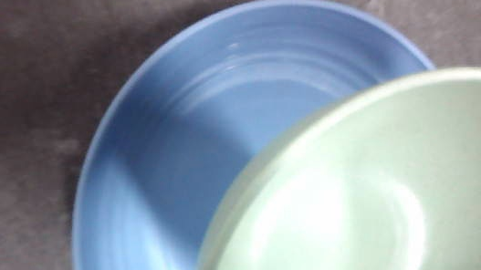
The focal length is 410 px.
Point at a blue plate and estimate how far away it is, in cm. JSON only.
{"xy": [260, 64], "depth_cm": 19.3}
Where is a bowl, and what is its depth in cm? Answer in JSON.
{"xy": [341, 244], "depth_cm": 14.7}
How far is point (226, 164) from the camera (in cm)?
19.5
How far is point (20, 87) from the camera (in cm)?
17.4
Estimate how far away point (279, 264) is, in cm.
14.1
